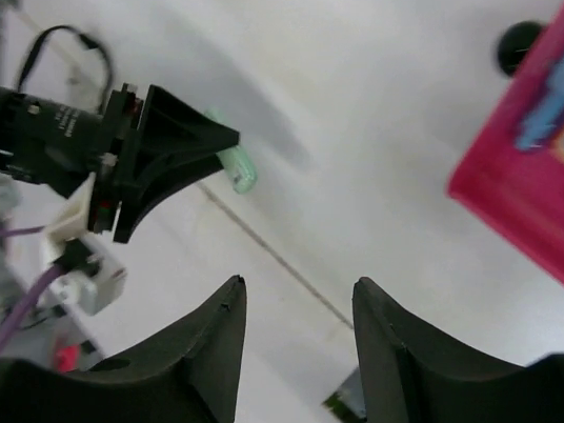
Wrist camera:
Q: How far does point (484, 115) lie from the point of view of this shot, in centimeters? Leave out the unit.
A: 33.7
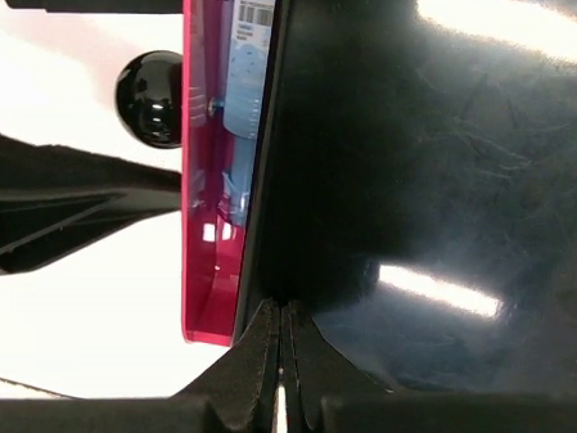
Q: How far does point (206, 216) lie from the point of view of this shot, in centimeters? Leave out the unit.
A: 17.3
